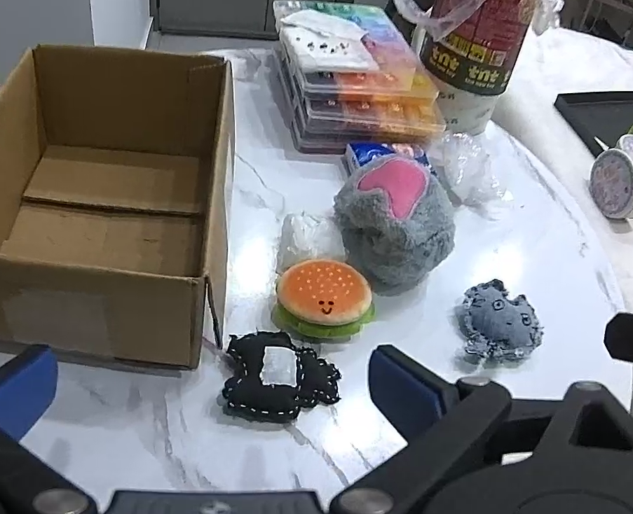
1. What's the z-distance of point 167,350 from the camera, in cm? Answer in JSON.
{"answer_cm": 26.6}
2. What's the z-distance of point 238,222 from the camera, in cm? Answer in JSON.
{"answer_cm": 38.6}
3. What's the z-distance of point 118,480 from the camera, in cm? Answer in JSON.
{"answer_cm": 25.1}
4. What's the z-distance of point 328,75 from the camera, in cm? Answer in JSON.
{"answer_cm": 43.2}
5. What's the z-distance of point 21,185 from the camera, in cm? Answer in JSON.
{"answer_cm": 34.0}
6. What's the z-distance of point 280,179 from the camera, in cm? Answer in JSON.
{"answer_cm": 42.4}
